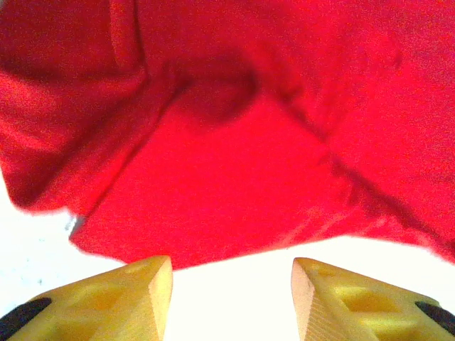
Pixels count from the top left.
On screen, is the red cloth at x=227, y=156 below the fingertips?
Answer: nope
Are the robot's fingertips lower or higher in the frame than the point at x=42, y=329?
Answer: higher
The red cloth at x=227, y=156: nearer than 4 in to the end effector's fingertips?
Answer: yep
